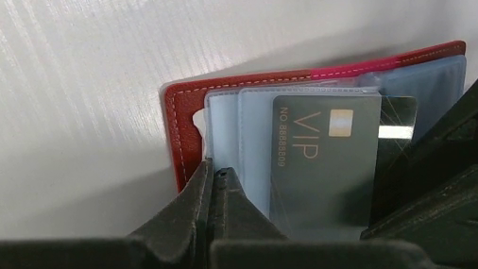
Would the gripper be described as being to the right of the red cover at x=182, y=96?
A: No
B: Yes
Answer: B: Yes
is the black card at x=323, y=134 left or right of the red cover at x=182, y=96 in this picture?
A: right
B: left
Answer: A: right
Does a forward translation of 20 mm leave the gripper's fingertips short of the point level with the black card?
A: No
B: Yes
Answer: A: No
